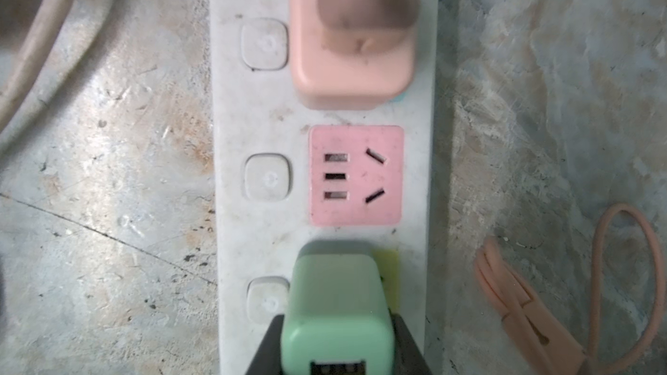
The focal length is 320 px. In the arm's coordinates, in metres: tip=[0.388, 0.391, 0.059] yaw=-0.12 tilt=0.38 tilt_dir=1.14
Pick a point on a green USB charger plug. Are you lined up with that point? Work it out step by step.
Green USB charger plug: pixel (338, 326)
Going straight down, the gripper lands at: (333, 332)
Error right in the picture ≈ -0.002 m
Error up in the picture ≈ 0.016 m
Picture right, in the arm's axes = (cos(yaw), sin(yaw)) = (cos(-0.12), sin(-0.12)) = (0.993, -0.120)
Picture up, in the arm's axes = (-sin(yaw), cos(yaw)) = (0.120, 0.993)
Move = error right × picture right + error up × picture up = -0.002 × (0.993, -0.120) + 0.016 × (0.120, 0.993) = (0.000, 0.016) m
New position = tip + move = (0.388, 0.391) + (0.000, 0.016) = (0.388, 0.407) m
Distance to move = √(0.000² + 0.016²) = 0.016 m
Lined up (within 0.02 m)? 0.016 < 0.02, so yes
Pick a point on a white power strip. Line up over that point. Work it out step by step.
White power strip: pixel (261, 120)
Going straight down, the gripper lands at: (333, 332)
Error right in the picture ≈ -0.021 m
Error up in the picture ≈ 0.057 m
Picture right, in the arm's axes = (cos(yaw), sin(yaw)) = (cos(-0.12), sin(-0.12)) = (0.993, -0.120)
Picture up, in the arm's axes = (-sin(yaw), cos(yaw)) = (0.120, 0.993)
Move = error right × picture right + error up × picture up = -0.021 × (0.993, -0.120) + 0.057 × (0.120, 0.993) = (-0.014, 0.059) m
New position = tip + move = (0.388, 0.391) + (-0.014, 0.059) = (0.374, 0.450) m
Distance to move = √((-0.014)² + 0.059²) = 0.061 m
Lined up before the move (within 0.02 m)? 0.061 ≥ 0.02, so no
